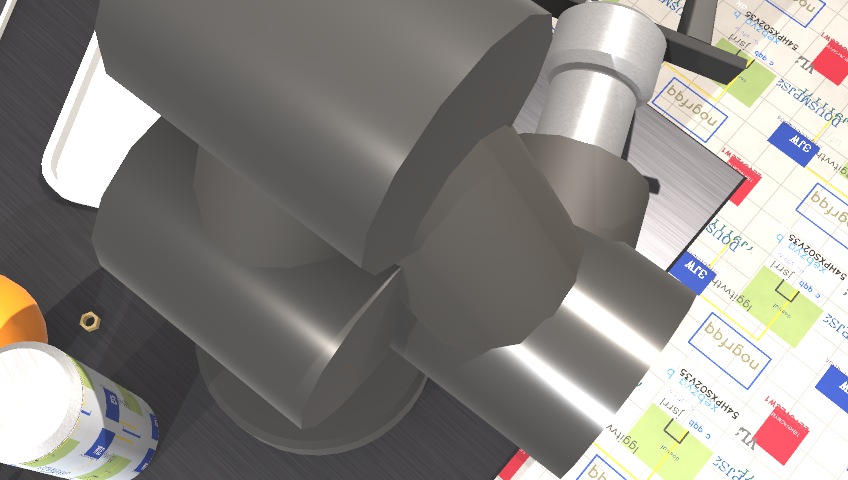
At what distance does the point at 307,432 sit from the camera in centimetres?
50.5

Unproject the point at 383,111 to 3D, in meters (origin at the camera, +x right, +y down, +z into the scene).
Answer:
(-0.011, -0.035, 0.263)

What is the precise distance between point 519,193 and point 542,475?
85.4 centimetres

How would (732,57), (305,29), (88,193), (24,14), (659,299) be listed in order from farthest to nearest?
(24,14) > (88,193) > (732,57) > (659,299) > (305,29)

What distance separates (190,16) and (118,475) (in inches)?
12.19

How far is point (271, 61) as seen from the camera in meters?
0.271

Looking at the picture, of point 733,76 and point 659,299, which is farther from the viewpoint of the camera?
point 733,76

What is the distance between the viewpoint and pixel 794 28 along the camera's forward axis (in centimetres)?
133.4

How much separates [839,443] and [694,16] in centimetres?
84.7

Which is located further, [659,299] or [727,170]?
[727,170]

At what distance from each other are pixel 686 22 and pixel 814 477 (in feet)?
2.741

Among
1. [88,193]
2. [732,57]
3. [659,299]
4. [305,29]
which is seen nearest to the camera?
[305,29]

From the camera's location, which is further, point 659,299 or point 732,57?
point 732,57

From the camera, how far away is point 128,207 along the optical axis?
36.0 centimetres

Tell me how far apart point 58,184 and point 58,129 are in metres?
0.036

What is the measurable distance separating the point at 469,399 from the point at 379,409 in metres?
0.110

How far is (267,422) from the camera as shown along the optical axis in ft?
1.662

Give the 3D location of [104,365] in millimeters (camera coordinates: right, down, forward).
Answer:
(-184, 72, 552)

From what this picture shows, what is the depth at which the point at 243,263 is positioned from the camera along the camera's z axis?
1.139 ft

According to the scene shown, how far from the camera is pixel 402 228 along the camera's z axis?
1.013ft

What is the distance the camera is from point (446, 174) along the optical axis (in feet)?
1.028

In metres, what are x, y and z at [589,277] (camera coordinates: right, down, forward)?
(0.067, 0.015, 0.386)

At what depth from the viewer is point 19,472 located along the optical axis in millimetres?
532
